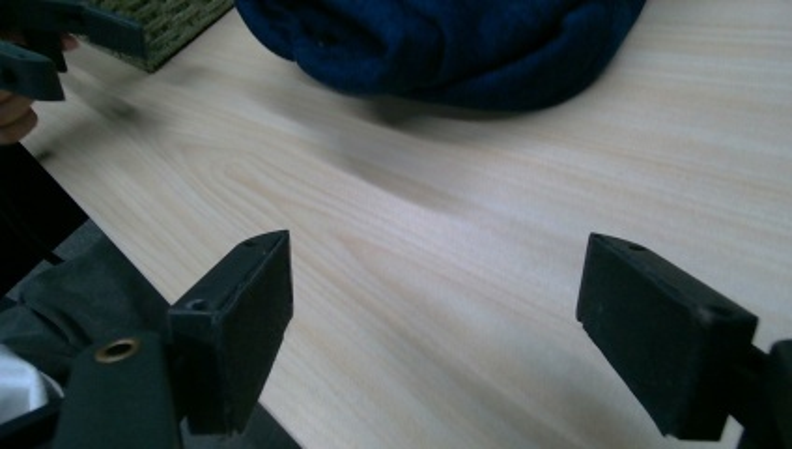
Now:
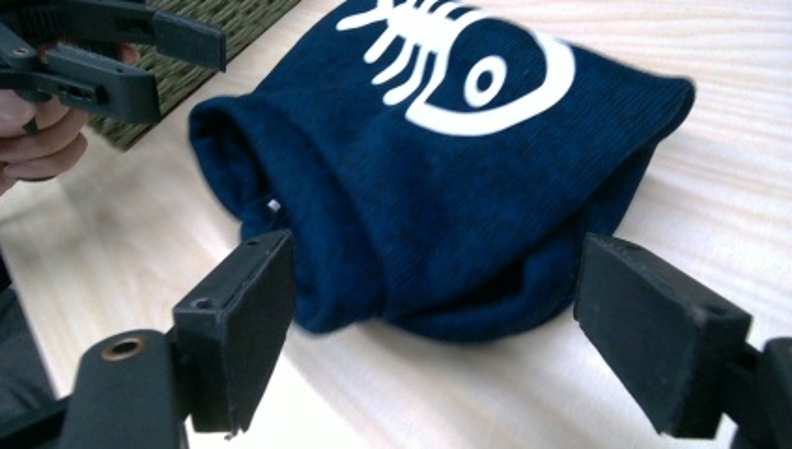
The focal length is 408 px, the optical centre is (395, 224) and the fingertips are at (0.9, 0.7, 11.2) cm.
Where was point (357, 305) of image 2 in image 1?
[413, 66]
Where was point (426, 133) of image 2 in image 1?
out of view
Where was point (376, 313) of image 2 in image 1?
[430, 74]
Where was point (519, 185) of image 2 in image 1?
out of view
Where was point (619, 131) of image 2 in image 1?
out of view
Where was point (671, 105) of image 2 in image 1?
out of view
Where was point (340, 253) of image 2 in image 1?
[401, 14]
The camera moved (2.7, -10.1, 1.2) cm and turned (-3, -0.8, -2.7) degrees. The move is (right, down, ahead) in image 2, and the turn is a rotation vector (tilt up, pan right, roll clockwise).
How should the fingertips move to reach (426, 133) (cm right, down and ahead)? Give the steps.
In image 1: out of view, so can't triangulate
Estimated depth ≈ 17.8 cm
Right of the camera = (x - centre x) * depth / focal length = (426 - 395) * 17.8 / 408 = 1.4 cm
Down from the camera = (y - centre y) * depth / focal length = (133 - 224) * 17.8 / 408 = -4.0 cm
From the fingertips = (right, down, depth) - fingertips = (1.4, -4.0, 17.8) - (0.9, 0.7, 11.2) = (0.5, -4.7, 6.6) cm
If I closed now, would that point be between the fingertips? no
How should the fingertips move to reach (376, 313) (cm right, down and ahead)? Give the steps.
In image 1: (430, 74)
Lens distortion: small
With the camera's turn undone = (430, 74) rotated by (3, 0.8, 2.7) degrees = (444, 51)
Disparity in y = 51 - 313 = -262 px
Pixels from centre = 51 - 224 = -173 px
Depth = (focal length * move down - pixels from centre * move ahead) / disparity = (408 * (-10.1) - (-173) * 1.2) / (-262) = (-4120.8 - (-207.6)) / (-262) = -3913.2 / (-262) = 14.9 cm
Right of the camera = (x - centre x) * depth / focal length = (376 - 395) * 14.9 / 408 = -0.7 cm
Down from the camera = (y - centre y) * depth / focal length = (313 - 224) * 14.9 / 408 = 3.3 cm
From the fingertips = (right, down, depth) - fingertips = (-0.7, 3.3, 14.9) - (0.9, 0.7, 11.2) = (-1.6, 2.6, 3.7) cm
If I closed now, would that point be between the fingertips? no
